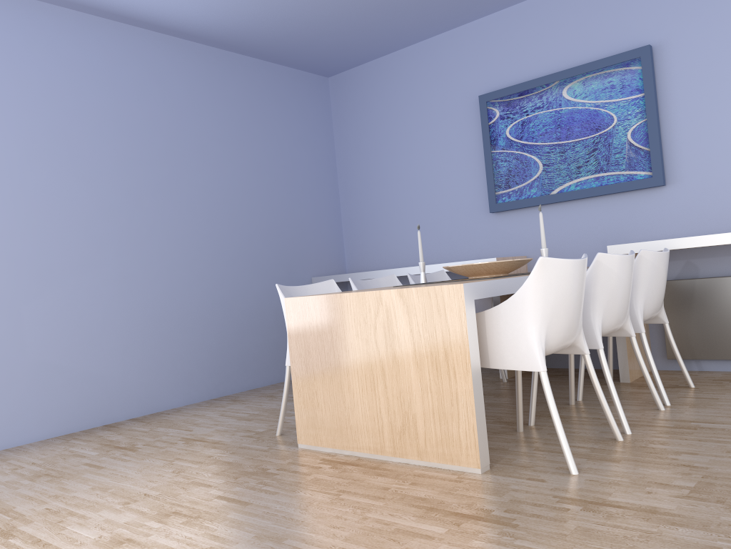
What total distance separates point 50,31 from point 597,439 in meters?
3.95

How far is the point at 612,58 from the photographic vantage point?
4192 millimetres

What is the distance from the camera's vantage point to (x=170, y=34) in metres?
4.65

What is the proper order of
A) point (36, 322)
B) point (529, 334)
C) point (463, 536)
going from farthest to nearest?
point (36, 322) > point (529, 334) > point (463, 536)

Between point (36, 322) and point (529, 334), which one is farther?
point (36, 322)

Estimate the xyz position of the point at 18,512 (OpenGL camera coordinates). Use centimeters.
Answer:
(-134, -92, -243)

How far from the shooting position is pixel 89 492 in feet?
8.60

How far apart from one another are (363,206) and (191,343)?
2031 millimetres

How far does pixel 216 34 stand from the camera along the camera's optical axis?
472 centimetres

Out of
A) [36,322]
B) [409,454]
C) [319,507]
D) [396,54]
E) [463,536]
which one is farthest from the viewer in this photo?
[396,54]

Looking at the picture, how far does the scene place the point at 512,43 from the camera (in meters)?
4.72

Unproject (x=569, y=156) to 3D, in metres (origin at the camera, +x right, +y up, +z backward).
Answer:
(1.42, 0.82, -4.42)

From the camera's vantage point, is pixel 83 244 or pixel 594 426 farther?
pixel 83 244

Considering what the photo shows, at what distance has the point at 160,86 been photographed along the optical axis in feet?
15.0

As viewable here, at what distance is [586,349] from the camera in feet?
8.81

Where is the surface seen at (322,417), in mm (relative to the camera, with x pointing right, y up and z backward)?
(-199, -658, -2910)

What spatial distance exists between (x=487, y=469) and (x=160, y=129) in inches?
133

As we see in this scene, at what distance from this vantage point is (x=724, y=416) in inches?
113

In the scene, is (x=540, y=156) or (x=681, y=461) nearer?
(x=681, y=461)

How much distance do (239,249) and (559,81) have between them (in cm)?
268

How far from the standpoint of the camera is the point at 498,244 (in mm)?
4884

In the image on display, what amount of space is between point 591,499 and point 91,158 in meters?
3.60

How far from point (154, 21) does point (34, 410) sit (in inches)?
106
